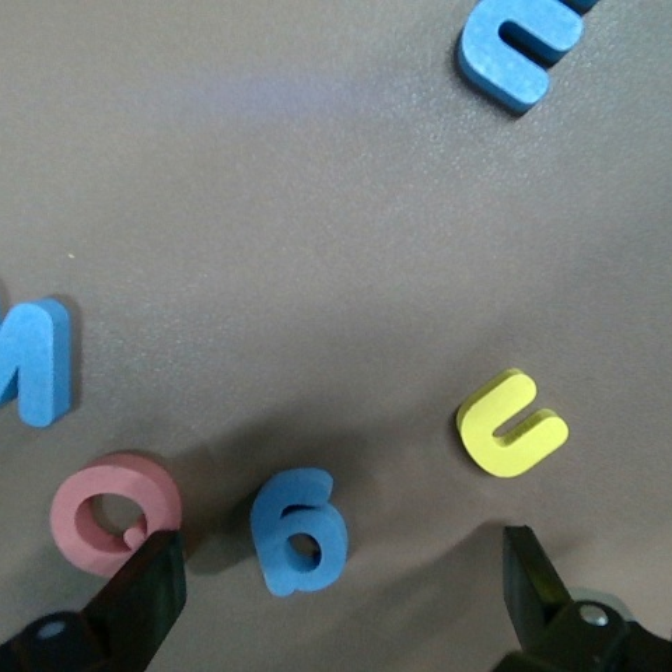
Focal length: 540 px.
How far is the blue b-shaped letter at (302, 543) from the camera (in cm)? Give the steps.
Real span ~ 3.4 cm
Edge pixels: (284, 471), (314, 590)
Span in the image = sqrt((314 - 284)**2 + (590 - 471)**2) = 123 px
Depth = focal length * real span / span in the image = 540 * 3.4 / 123 = 14.9 cm
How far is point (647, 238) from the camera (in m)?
0.138
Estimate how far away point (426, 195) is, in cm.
13.5
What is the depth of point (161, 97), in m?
0.131
